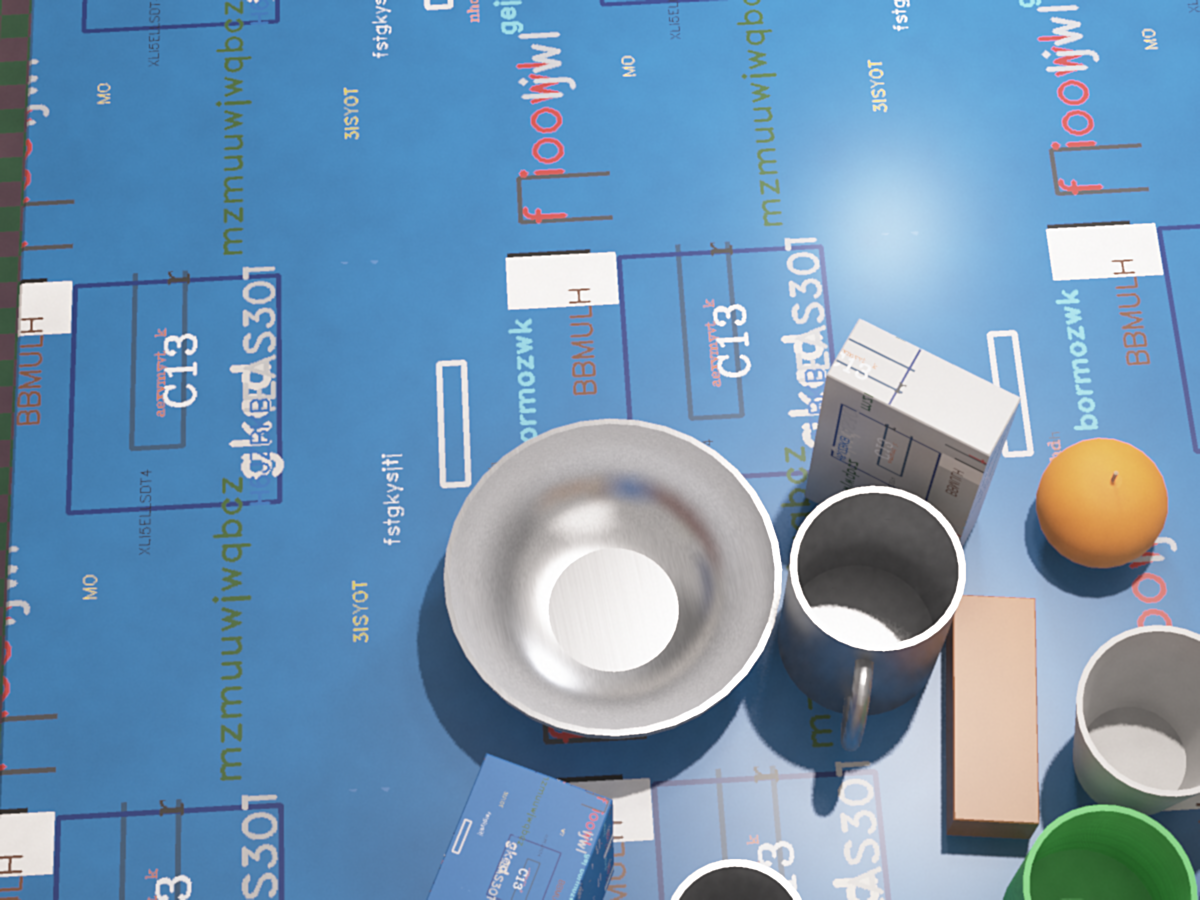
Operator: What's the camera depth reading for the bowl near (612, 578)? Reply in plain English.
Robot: The bowl near (612, 578) appears at a camera distance of 4.6 feet.
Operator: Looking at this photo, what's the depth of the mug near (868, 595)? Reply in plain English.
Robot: Relative to the camera, the mug near (868, 595) sits at a depth of 4.6 feet.
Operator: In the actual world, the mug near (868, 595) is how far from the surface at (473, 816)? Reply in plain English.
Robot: The distance separating the mug near (868, 595) and the surface at (473, 816) is roughly 1.0 feet.
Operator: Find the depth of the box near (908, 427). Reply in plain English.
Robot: Measured from the camera, the box near (908, 427) is 4.1 feet away.
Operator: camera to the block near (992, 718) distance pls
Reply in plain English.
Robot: The camera is separated from the block near (992, 718) by 4.4 feet.
